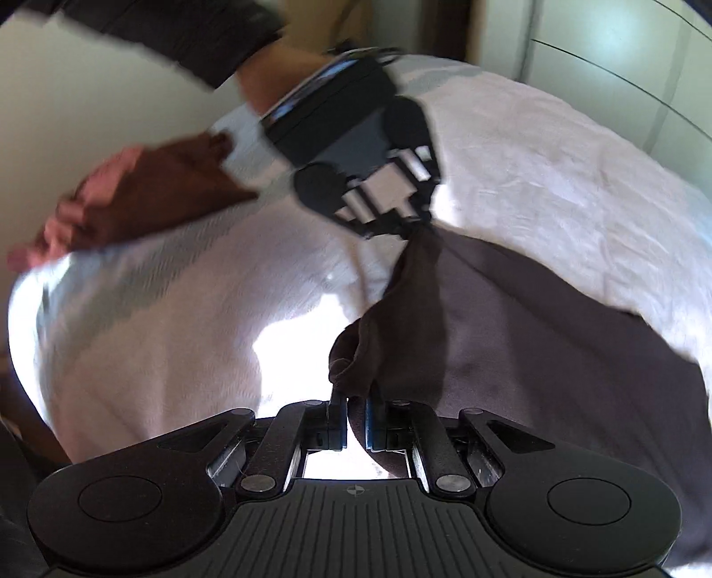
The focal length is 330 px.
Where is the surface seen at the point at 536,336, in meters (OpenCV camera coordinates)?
(0.161, 0.024, 0.275)

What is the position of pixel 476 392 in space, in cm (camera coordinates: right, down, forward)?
(8.9, 6.3, 23.9)

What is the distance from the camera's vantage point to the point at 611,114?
1.222m

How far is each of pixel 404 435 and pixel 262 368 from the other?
0.676 feet

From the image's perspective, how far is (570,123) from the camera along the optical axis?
0.644 metres

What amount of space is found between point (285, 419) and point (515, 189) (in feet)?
1.519

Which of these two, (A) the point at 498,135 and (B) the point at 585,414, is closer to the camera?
(B) the point at 585,414

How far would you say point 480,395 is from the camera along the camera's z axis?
238mm

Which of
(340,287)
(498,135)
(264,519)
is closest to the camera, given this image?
(264,519)

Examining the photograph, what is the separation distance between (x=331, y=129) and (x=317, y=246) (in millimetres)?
155

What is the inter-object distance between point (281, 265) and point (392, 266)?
0.117m

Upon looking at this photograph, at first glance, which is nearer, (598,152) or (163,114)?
(598,152)

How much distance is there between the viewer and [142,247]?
14.54 inches

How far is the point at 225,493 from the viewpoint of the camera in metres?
0.053

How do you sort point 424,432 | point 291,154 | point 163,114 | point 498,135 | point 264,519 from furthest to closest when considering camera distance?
1. point 163,114
2. point 498,135
3. point 291,154
4. point 424,432
5. point 264,519

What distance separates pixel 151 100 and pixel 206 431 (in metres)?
1.574

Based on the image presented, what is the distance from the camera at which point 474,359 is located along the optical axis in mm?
253

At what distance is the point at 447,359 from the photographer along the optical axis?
0.253 m

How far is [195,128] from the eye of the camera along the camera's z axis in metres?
1.288

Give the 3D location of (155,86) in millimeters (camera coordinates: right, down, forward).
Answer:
(-880, -956, 968)

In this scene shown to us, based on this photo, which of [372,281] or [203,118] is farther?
[203,118]

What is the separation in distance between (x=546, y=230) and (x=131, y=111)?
1.521m

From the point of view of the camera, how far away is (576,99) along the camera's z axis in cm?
130.6
